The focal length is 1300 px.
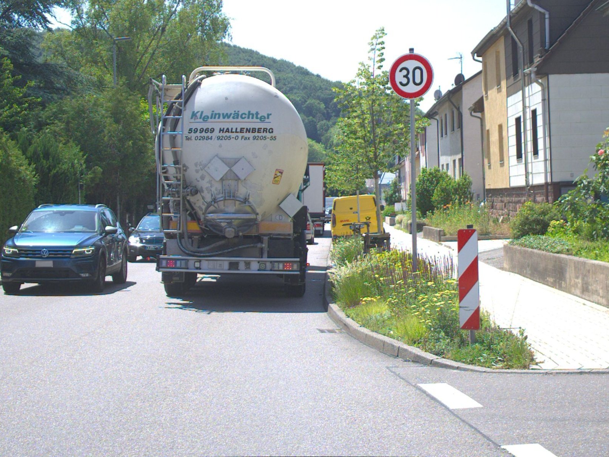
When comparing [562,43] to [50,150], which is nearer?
[562,43]

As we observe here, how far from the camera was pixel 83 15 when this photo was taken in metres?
69.1

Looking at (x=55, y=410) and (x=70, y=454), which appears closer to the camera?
(x=70, y=454)

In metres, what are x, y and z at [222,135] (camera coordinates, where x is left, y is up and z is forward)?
(1.29, 1.47, 20.60)

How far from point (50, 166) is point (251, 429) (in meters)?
34.4

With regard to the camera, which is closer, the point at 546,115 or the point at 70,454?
the point at 70,454

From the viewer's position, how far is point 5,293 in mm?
24137

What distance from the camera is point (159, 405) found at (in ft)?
33.5

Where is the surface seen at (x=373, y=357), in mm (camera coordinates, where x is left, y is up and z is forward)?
(-711, -1310, 13411)

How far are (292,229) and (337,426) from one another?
12.1 m

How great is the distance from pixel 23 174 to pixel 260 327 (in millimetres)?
18512

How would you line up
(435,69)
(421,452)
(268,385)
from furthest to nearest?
1. (435,69)
2. (268,385)
3. (421,452)

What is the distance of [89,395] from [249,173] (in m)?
10.1

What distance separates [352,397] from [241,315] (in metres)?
8.75

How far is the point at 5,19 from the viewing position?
173ft

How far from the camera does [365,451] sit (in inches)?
324

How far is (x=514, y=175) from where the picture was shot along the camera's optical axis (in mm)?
49100

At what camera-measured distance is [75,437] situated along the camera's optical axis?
8.79 metres

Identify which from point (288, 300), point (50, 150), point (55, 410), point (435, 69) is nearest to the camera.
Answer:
point (55, 410)

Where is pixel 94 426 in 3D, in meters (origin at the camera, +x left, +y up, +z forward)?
(1.48, -1.39, 9.19)

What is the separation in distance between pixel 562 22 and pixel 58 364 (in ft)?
93.4

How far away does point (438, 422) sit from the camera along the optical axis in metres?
9.26

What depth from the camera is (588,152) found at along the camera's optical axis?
124ft
